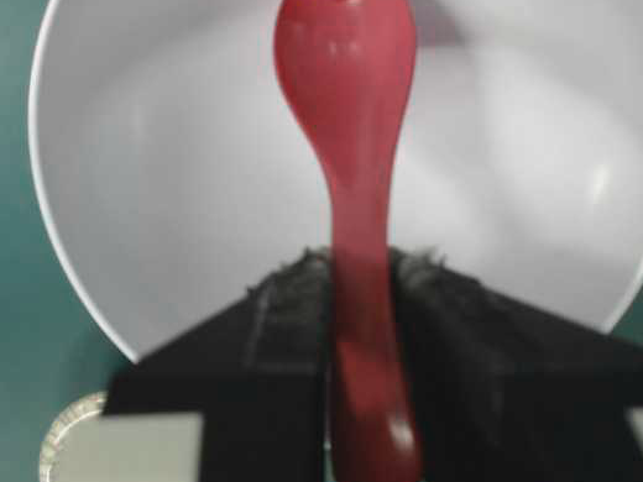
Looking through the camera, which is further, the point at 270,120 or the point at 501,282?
the point at 270,120

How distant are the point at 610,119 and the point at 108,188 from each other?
12.7 cm

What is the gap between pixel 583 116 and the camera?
0.656 ft

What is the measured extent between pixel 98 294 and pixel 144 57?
0.064m

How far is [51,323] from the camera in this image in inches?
10.88

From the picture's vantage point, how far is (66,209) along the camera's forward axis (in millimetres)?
200

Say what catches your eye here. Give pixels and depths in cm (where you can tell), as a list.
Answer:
- spoon (349, 63)
- bowl (149, 174): 22.2 cm

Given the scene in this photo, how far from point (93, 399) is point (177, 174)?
0.257 feet

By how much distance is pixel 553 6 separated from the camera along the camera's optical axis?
0.643 ft

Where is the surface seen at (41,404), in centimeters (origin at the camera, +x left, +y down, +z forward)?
(10.0, 5.8, 28.3)

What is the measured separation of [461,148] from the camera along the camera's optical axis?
23.4 cm

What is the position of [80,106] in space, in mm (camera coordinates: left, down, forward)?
(61, -34, 201)

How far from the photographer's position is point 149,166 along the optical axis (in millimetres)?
222

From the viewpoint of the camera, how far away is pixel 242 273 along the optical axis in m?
0.235

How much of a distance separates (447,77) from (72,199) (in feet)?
0.359

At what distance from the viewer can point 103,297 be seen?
0.203 meters

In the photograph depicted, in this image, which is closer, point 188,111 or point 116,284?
point 116,284

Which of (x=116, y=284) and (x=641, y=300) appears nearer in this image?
(x=116, y=284)
